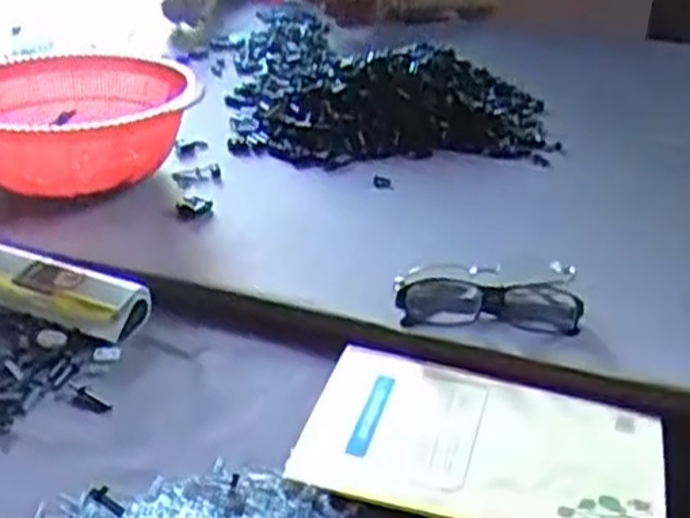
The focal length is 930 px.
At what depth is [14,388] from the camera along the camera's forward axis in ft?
2.038

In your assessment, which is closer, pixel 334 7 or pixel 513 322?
pixel 513 322

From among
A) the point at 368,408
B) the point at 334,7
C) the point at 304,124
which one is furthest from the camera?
the point at 334,7

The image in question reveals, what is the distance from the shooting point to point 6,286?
0.720 m

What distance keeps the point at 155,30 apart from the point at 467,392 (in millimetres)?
1048

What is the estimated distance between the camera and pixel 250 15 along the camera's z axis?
1.480 metres

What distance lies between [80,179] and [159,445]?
0.340 meters

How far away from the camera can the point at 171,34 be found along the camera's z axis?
144.3cm

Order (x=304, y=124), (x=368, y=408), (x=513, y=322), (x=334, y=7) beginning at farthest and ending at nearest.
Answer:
(x=334, y=7) > (x=304, y=124) > (x=513, y=322) > (x=368, y=408)

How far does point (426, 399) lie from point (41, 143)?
423 millimetres

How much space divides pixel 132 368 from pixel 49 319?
0.094 m

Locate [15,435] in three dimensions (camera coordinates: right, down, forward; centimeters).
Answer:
(-21.0, 11.3, 58.6)

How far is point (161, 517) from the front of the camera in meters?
0.491

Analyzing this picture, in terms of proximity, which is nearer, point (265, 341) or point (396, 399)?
point (396, 399)

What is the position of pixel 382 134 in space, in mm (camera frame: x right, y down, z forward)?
(41, -135, 1016)

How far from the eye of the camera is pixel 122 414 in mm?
609

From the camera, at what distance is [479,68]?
3.548 ft

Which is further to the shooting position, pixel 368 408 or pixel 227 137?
pixel 227 137

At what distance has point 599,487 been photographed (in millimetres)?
543

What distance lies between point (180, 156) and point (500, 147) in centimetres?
33.3

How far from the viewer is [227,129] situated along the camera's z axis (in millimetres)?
1027

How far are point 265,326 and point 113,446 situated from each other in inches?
6.09

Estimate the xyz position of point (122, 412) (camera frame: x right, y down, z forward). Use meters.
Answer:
(-0.147, 0.102, 0.611)
